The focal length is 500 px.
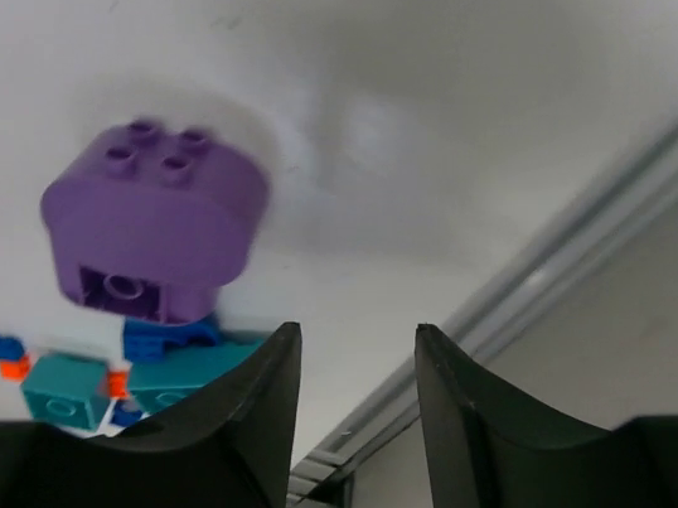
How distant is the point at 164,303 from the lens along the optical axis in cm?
18.6

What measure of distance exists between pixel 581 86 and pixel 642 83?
17mm

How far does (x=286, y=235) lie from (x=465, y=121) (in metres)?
0.077

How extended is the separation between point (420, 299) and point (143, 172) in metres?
0.115

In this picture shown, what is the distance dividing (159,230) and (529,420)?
117 millimetres

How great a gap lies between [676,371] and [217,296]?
7.29 inches

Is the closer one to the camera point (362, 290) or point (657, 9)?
point (657, 9)

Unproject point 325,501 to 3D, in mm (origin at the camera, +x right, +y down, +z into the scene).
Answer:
(-10, 195, 387)

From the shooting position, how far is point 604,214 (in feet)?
0.571

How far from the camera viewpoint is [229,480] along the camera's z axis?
0.222 ft

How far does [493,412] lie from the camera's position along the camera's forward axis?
0.260ft

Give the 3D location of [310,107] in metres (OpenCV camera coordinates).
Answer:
(-0.009, -0.045, 0.154)

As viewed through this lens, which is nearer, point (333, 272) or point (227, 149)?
point (227, 149)

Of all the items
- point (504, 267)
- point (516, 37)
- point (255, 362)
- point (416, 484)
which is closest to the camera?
point (255, 362)

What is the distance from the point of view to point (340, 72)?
0.479 feet

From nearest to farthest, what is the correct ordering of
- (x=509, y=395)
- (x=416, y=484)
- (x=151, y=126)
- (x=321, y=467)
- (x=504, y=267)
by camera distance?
1. (x=509, y=395)
2. (x=151, y=126)
3. (x=504, y=267)
4. (x=416, y=484)
5. (x=321, y=467)

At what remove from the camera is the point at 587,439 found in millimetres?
60

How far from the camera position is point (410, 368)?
0.241 meters

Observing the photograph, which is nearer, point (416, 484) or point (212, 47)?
point (212, 47)

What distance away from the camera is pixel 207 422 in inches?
3.06

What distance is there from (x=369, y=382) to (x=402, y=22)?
0.554 ft

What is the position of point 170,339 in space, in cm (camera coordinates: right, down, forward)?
(-7.1, 3.6, 21.1)

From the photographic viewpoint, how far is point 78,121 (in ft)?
0.542
